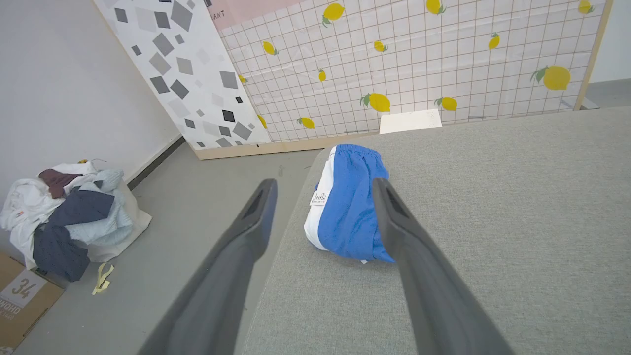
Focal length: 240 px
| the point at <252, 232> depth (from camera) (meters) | 0.078 |
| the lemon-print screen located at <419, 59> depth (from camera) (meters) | 0.810 |
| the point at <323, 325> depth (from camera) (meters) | 0.269 |
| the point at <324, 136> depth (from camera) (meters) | 1.110 |
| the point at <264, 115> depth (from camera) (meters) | 1.110 |
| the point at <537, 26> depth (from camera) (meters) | 0.669 |
